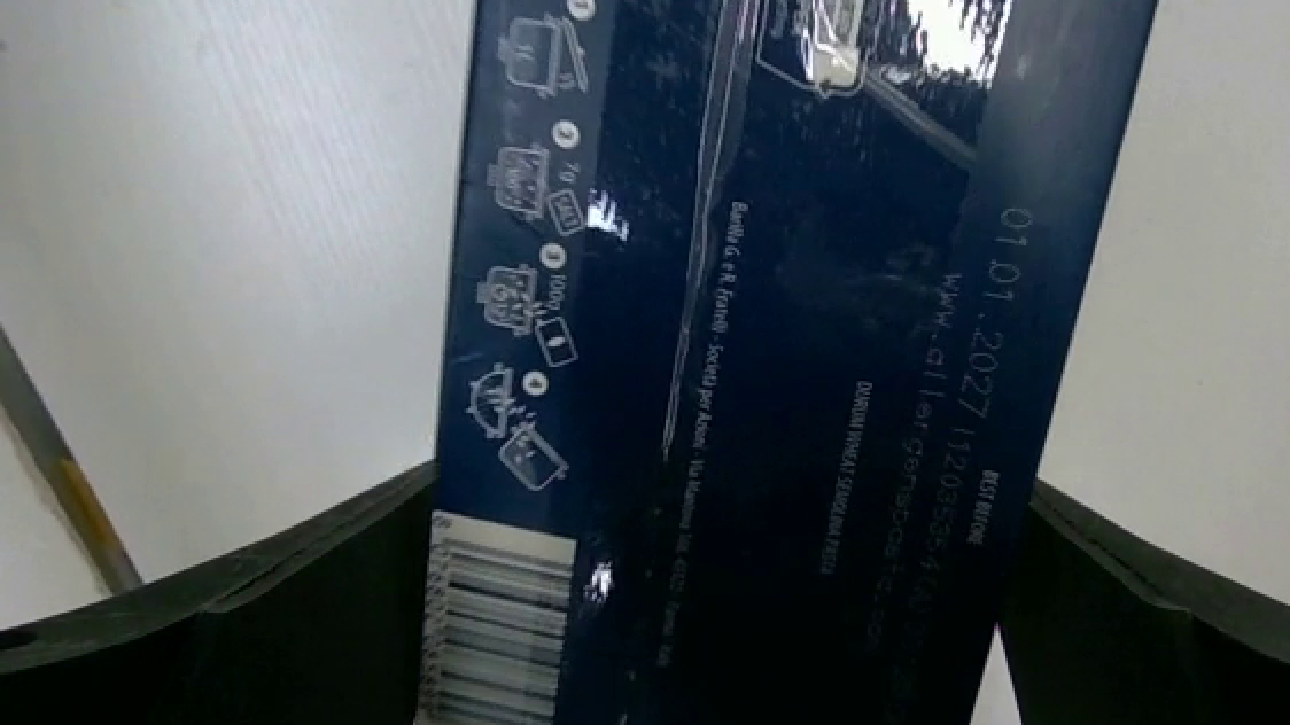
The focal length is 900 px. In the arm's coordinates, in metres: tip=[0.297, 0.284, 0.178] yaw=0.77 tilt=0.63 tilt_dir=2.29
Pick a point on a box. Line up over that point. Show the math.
Box: at (756, 375)
Going straight down, the gripper lands at: (719, 483)
Error right in the image ≈ 0.005 m
Error up in the image ≈ 0.026 m
Image right, in the arm's axes = (cos(yaw), sin(yaw)) = (cos(0.77), sin(0.77)) = (0.718, 0.696)
Image up, in the arm's axes = (-sin(yaw), cos(yaw)) = (-0.696, 0.718)
Move = error right * image right + error up * image up = 0.005 * (0.718, 0.696) + 0.026 * (-0.696, 0.718) = (-0.015, 0.022) m
New position = tip + move = (0.297, 0.284) + (-0.015, 0.022) = (0.282, 0.306) m
Length of the move = sqrt((-0.015)^2 + 0.022^2) = 0.027 m
Lined up already (within 0.02 m)? 0.027 >= 0.02, so no
